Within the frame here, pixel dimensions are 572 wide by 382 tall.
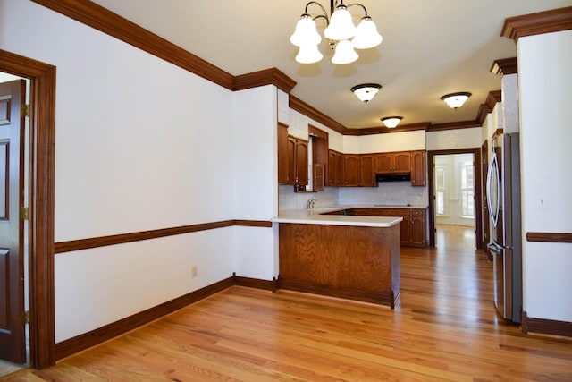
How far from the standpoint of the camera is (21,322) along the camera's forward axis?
2.23 meters

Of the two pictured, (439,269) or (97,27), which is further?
(439,269)

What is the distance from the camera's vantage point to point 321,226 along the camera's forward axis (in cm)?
378

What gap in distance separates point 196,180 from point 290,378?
2288mm

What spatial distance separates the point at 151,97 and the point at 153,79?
19 cm

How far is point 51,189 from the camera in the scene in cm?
224

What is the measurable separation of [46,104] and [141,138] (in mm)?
806

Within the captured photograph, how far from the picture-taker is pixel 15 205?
7.32 feet

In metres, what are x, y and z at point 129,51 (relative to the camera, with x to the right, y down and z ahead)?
(-1.44, -1.28, 2.85)

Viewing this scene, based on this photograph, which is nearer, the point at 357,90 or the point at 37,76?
the point at 37,76

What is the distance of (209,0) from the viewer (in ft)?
8.14

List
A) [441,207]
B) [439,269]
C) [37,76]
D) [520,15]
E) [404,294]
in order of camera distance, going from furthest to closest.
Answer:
[441,207] > [439,269] > [404,294] > [520,15] > [37,76]

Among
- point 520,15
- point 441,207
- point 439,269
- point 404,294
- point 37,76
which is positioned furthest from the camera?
point 441,207

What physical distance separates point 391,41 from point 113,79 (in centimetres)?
266

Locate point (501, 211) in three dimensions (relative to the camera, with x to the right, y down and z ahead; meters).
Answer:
(2.05, 0.20, 2.95)

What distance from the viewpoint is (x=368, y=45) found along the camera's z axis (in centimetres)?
208

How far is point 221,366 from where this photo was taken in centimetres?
223

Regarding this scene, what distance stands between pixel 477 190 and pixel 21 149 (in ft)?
24.2

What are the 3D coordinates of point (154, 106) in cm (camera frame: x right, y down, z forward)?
(-131, -84, 308)

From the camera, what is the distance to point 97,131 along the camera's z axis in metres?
2.57

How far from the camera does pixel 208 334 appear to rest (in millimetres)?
2748

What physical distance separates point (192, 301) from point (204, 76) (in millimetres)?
2613

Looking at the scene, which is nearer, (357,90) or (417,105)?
(357,90)
